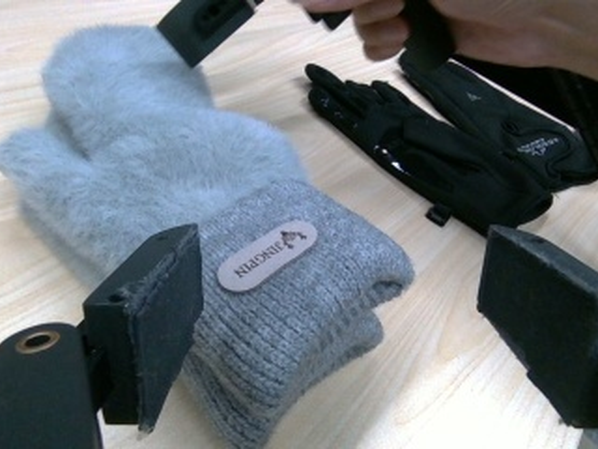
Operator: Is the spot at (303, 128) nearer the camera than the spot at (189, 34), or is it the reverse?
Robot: the spot at (189, 34)
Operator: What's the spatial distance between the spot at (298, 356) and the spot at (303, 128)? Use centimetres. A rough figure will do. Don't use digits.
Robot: twenty-one centimetres
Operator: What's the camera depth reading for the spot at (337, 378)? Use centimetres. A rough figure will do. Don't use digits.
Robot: eighteen centimetres
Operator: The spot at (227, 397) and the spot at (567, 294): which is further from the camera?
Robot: the spot at (227, 397)
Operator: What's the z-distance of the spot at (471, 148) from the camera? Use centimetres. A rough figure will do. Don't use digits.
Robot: thirty-two centimetres
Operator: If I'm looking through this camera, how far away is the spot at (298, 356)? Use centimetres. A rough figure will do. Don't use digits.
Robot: thirteen centimetres
